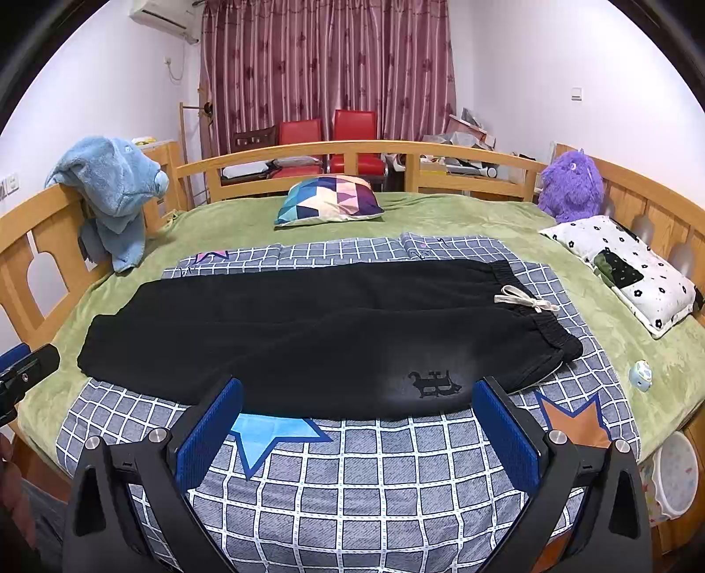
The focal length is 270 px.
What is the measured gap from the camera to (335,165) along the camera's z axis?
68.93 inches

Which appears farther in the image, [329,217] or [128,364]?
[329,217]

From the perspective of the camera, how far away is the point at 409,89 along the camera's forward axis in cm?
189.4

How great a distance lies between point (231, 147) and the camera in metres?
2.057

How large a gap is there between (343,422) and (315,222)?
0.693 metres

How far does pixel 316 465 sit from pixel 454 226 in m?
0.839

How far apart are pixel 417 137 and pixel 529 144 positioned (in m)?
1.149

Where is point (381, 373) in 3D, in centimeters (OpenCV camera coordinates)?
(3.4, 10.1, 36.9)

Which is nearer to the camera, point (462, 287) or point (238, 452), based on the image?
point (238, 452)

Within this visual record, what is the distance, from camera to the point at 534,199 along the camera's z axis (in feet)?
3.896

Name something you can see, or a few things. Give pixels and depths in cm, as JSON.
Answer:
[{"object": "small dark logo", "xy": [434, 381], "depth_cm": 36.3}]

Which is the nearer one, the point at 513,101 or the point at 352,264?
the point at 352,264

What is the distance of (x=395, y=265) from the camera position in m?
0.601

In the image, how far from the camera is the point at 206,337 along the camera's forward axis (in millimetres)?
417

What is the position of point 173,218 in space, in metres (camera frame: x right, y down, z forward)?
(-0.876, -0.395, 1.046)

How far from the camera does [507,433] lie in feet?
0.251

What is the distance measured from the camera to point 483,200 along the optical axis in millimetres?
1133

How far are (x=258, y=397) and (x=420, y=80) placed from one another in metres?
2.711
